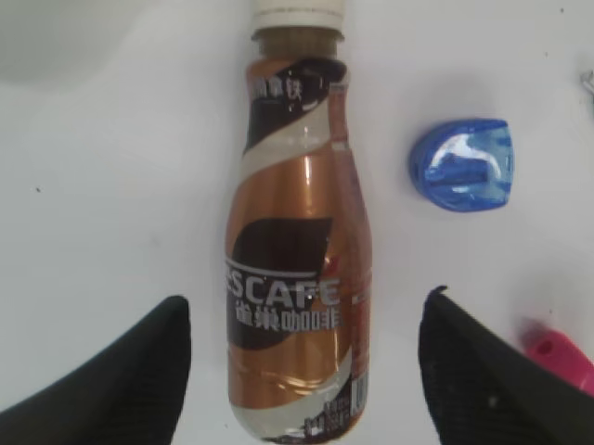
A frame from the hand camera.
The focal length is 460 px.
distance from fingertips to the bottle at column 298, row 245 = 37 millimetres
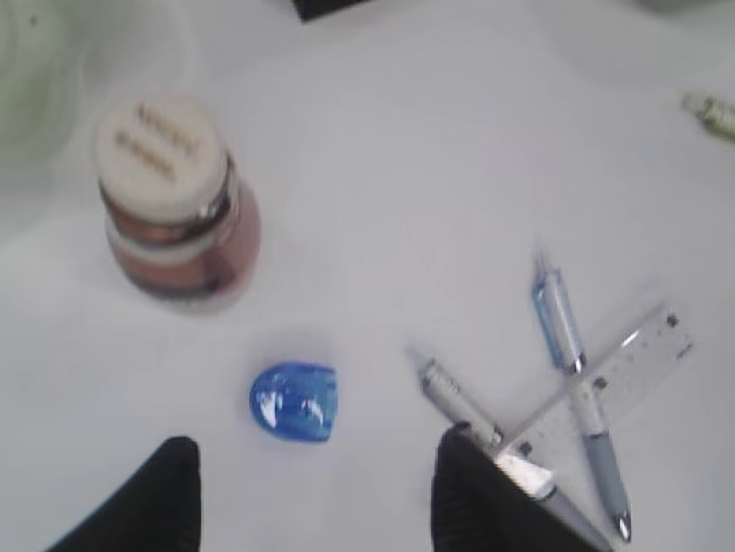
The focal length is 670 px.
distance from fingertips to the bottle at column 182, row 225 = 90 millimetres
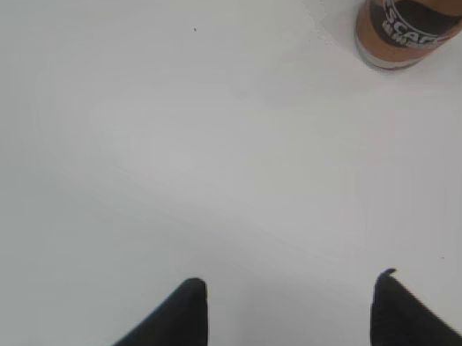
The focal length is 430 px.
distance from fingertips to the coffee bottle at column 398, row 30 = 201 millimetres
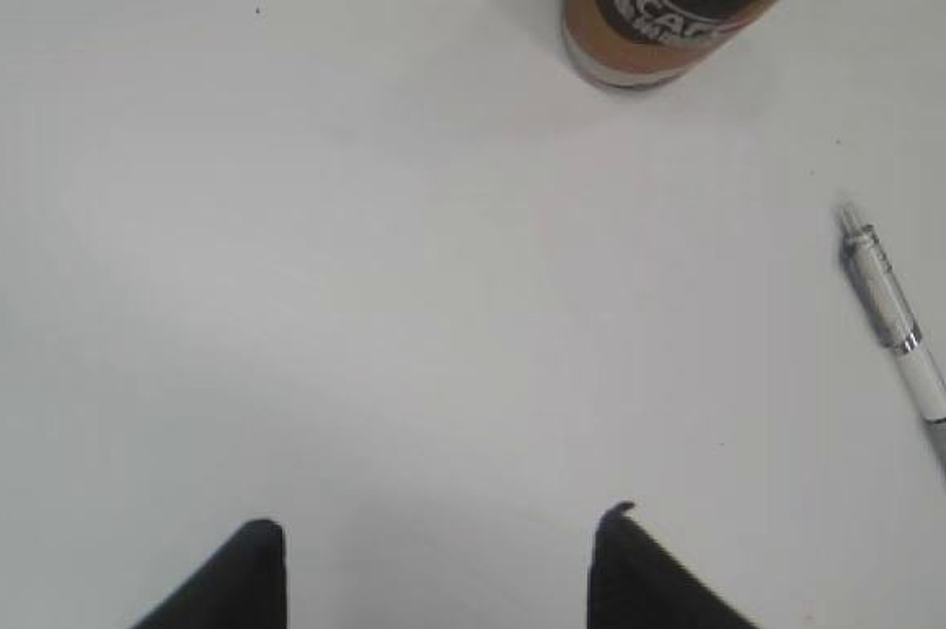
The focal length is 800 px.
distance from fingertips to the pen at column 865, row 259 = 273 millimetres
